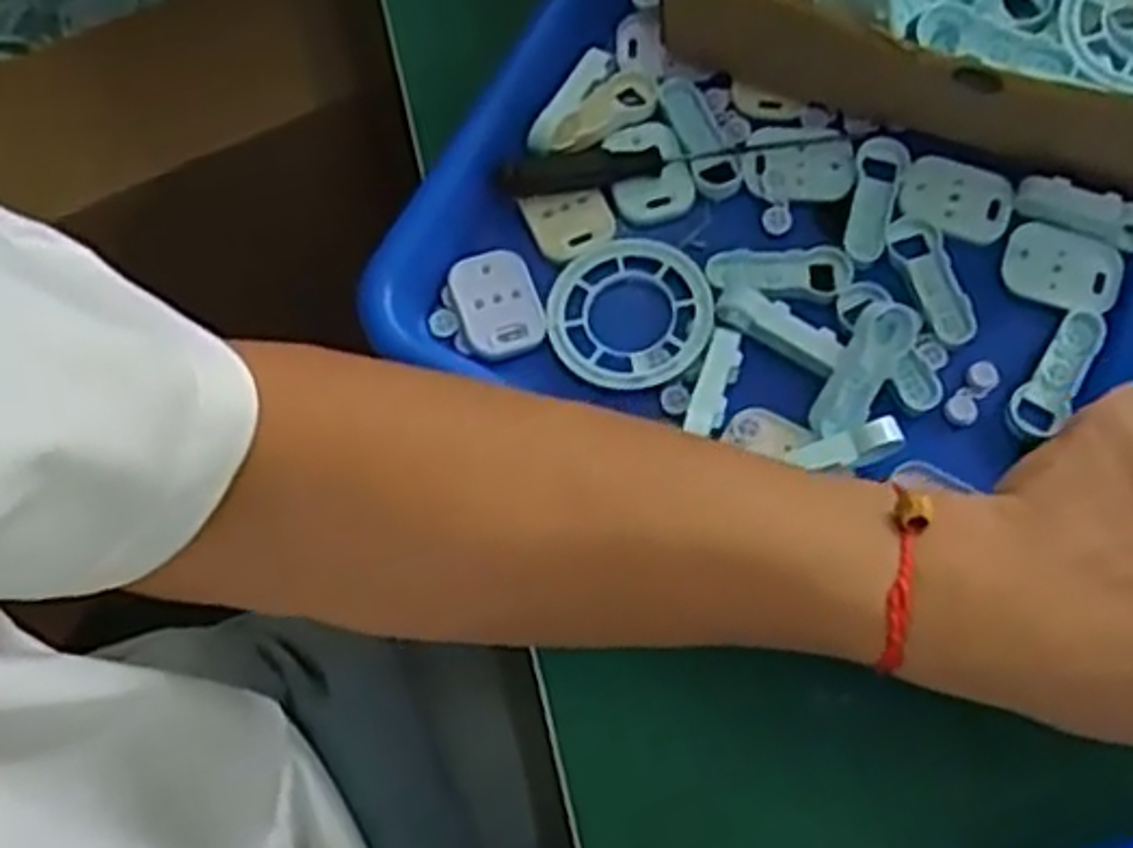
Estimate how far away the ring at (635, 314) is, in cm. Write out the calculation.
Opposite edges: (545, 314), (714, 314)
Real size across the view ≈ 5.9 cm
Size in pixels = 714 - 545 = 169 px
Focal length ≈ 1200 px
Distance = focal length · real size / size in pixels = 1200 · 5.9 / 169 = 41.9 cm
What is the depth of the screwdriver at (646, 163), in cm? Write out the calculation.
Opposite edges: (496, 174), (846, 139)
Real size across the view ≈ 12.8 cm
Size in pixels = √((846 - 496)² + (174 - 139)²) = 352 px
Distance = focal length · real size / size in pixels = 1200 · 12.8 / 352 = 43.6 cm
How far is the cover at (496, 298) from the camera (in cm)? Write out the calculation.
Opposite edges: (479, 254), (515, 356)
Real size across the view ≈ 3.8 cm
Size in pixels = √((515 - 479)² + (356 - 254)²) = 108 px
Distance = focal length · real size / size in pixels = 1200 · 3.8 / 108 = 42.2 cm
